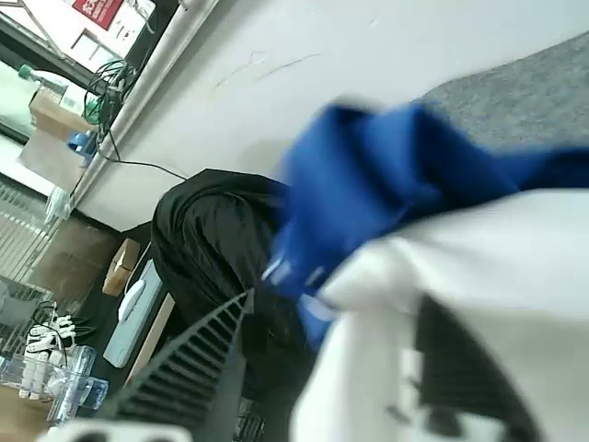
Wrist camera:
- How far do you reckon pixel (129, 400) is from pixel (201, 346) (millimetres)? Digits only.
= 21
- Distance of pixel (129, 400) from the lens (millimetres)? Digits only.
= 84
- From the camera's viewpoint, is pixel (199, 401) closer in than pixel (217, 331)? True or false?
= True
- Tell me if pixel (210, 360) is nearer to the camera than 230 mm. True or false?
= True
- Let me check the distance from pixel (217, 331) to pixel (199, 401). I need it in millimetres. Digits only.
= 22
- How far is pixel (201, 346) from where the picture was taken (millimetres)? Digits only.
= 101
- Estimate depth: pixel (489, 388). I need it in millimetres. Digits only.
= 84
